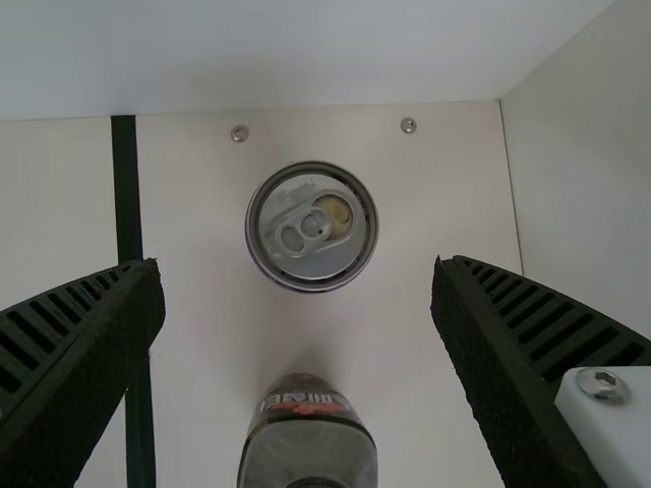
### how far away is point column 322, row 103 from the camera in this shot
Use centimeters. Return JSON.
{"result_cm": 32.1}

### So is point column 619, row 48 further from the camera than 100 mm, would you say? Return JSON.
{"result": true}

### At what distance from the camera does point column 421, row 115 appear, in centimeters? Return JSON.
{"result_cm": 33.5}

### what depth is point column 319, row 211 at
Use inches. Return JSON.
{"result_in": 6.5}

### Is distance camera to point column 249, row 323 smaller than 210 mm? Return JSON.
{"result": false}

